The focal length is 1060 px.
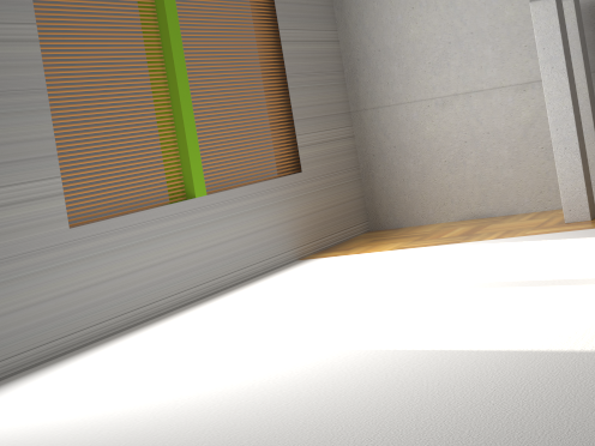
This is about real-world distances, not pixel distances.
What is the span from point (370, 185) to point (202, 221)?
8.48 ft

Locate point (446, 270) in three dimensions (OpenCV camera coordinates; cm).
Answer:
(93, 29, 659)

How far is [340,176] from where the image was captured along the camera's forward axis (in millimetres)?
9195

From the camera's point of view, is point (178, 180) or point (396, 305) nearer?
point (396, 305)

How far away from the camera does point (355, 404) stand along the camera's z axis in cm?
391

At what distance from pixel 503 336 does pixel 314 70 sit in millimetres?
4845

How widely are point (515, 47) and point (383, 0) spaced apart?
1.28 metres

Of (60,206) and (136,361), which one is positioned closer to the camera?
(136,361)

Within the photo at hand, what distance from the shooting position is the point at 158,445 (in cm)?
388

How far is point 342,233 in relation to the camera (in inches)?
359

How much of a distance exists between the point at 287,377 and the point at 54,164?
7.42ft

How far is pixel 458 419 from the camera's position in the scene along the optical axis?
11.5 ft

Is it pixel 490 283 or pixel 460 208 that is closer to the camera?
pixel 490 283

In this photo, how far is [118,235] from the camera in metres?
6.54

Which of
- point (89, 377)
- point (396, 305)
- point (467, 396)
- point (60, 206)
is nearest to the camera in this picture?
point (467, 396)

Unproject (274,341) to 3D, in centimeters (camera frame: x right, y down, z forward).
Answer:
(-11, 58, 536)

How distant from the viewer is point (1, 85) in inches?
229

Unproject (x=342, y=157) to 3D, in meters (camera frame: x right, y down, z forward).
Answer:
(0.39, -0.57, 9.27)

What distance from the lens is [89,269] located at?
6288mm

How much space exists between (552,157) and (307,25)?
235 centimetres

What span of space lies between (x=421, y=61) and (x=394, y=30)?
0.38 meters

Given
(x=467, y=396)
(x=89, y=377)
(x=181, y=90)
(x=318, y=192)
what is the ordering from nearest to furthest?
(x=467, y=396)
(x=89, y=377)
(x=181, y=90)
(x=318, y=192)

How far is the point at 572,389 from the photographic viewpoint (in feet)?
11.7
